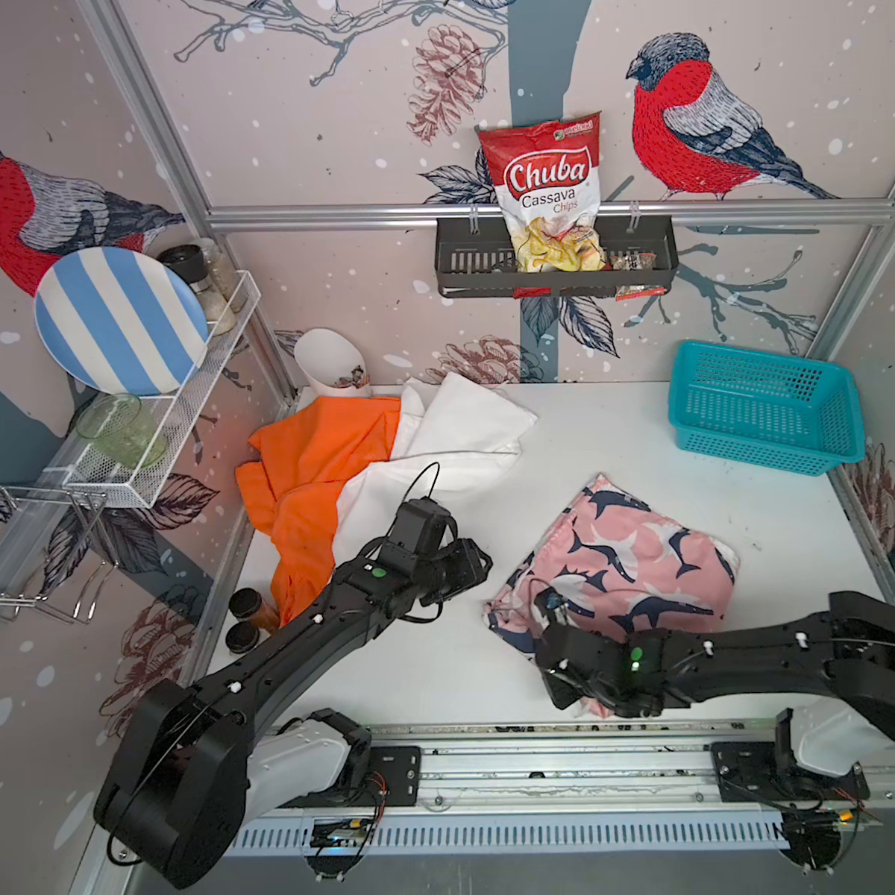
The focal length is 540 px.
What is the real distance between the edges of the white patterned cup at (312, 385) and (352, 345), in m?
0.12
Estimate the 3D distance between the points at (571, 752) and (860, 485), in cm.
77.1
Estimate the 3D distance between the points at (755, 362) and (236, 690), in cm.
108.6
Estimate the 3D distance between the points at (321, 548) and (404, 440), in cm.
25.9
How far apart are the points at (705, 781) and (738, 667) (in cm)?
38.2
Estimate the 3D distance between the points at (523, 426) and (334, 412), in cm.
39.0
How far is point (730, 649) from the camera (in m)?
0.53
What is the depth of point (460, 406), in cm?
115.3
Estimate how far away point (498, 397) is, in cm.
116.7
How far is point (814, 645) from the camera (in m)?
0.47
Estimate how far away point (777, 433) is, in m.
1.15
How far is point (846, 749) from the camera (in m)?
0.56
